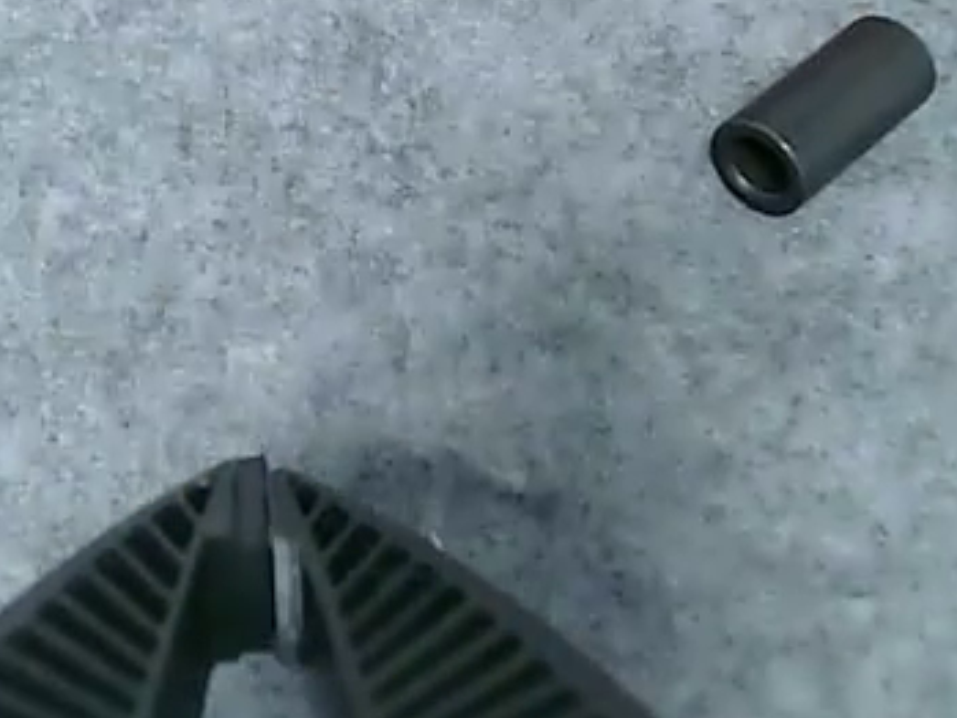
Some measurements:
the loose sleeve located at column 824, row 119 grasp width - 1.7 cm
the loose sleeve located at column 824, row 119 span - 3.8 cm
